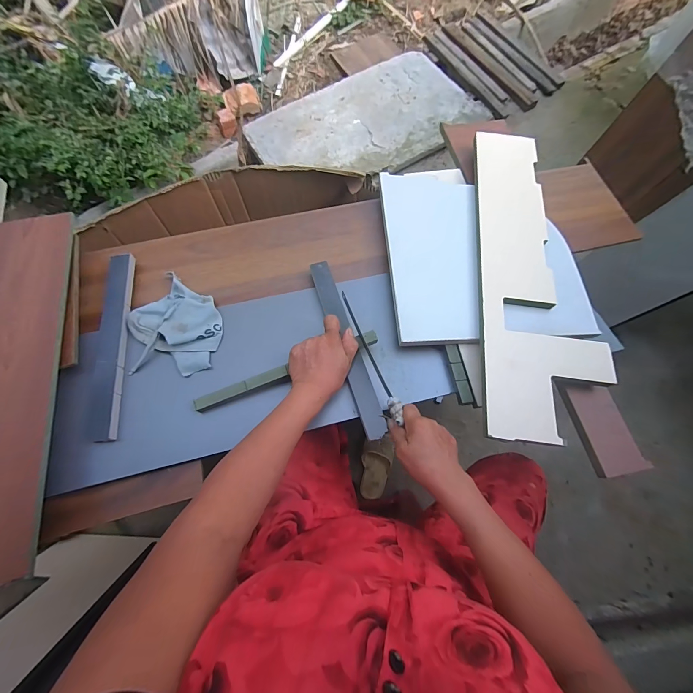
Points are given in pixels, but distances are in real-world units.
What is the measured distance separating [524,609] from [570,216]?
0.706 metres

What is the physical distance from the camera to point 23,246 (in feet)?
1.761

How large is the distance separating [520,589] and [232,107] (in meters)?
1.989

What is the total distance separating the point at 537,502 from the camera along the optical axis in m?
0.547

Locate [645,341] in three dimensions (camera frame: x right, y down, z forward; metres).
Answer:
(1.086, -0.016, 1.176)

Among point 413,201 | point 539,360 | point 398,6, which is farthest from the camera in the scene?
point 398,6

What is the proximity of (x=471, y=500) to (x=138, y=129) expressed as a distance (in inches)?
65.26

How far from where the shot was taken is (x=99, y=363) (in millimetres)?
493

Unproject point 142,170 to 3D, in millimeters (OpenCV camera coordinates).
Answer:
(-788, -679, 1288)

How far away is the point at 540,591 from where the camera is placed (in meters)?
0.305

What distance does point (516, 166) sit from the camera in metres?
0.628

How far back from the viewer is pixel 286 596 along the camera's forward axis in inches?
9.07

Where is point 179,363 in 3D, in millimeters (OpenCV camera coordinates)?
(-254, 27, 504)

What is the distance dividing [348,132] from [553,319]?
51.79 inches

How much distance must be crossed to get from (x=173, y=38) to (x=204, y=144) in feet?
1.356

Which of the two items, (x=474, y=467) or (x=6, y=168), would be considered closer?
(x=474, y=467)

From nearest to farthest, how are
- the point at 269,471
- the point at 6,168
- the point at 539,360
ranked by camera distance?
1. the point at 269,471
2. the point at 539,360
3. the point at 6,168

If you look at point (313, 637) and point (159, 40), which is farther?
point (159, 40)

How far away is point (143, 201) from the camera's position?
67.0 cm

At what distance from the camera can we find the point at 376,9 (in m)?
1.836

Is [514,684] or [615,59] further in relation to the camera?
[615,59]

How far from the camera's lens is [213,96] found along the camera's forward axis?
5.039 ft

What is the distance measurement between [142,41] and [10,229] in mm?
1424
